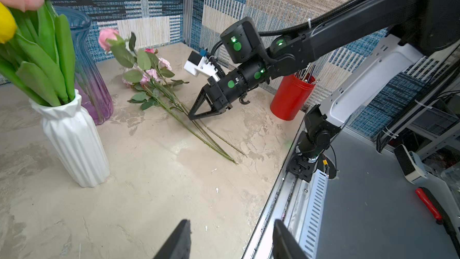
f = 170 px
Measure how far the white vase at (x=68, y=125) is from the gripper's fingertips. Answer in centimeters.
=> 28.1 cm
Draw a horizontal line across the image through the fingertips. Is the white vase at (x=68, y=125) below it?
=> no
